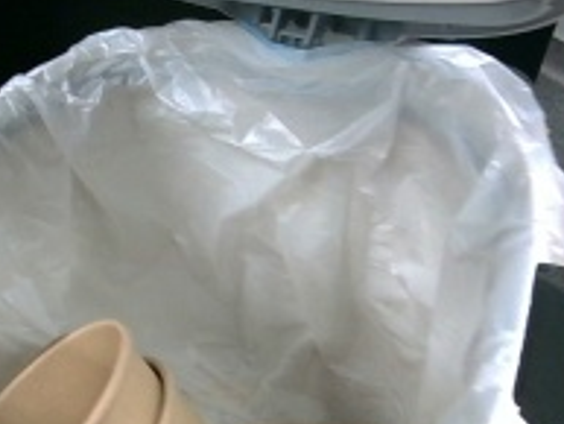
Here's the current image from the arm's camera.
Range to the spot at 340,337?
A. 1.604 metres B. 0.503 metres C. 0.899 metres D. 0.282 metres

D

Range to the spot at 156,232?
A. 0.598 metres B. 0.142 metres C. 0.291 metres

C

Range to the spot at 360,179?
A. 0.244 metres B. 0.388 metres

A

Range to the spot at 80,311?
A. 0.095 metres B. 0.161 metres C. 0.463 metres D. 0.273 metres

D

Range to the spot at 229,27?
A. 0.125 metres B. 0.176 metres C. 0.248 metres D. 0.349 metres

C

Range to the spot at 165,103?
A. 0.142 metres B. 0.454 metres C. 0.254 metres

C

